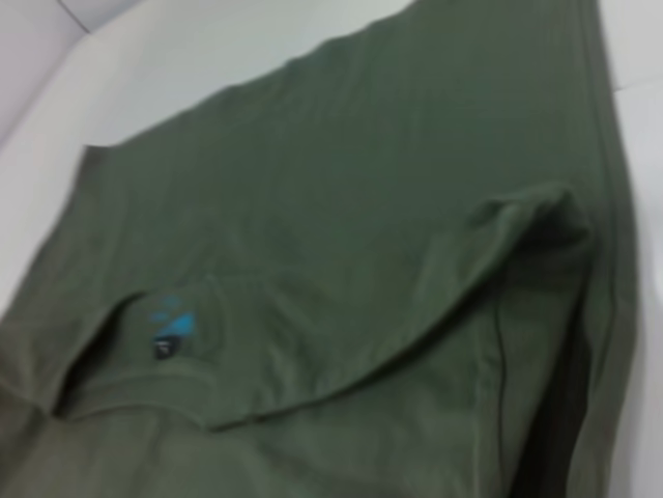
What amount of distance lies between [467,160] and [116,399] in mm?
255

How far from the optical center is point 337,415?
0.282m

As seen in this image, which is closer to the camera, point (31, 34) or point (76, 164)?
point (76, 164)

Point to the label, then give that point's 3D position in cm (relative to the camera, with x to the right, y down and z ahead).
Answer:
(171, 327), at (-10.6, 4.8, 40.4)

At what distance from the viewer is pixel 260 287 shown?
377 mm

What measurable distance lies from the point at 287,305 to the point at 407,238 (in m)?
0.078

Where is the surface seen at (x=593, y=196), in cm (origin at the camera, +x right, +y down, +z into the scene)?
(11.5, -2.5, 28.4)

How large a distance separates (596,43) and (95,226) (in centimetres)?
43.3

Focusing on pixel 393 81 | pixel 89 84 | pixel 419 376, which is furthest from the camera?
pixel 89 84

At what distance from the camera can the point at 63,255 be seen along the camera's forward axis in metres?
0.568

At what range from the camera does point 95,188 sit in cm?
62.8

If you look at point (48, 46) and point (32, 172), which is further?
point (48, 46)

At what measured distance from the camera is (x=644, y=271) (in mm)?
251

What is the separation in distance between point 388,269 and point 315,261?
5.7 centimetres

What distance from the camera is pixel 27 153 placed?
86.6 centimetres

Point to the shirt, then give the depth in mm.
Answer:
[343, 208], 385 mm

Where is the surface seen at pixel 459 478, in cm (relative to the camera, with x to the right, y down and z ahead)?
(4.5, 8.3, 23.2)

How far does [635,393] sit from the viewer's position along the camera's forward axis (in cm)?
22.3

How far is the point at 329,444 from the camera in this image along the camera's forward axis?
0.275m
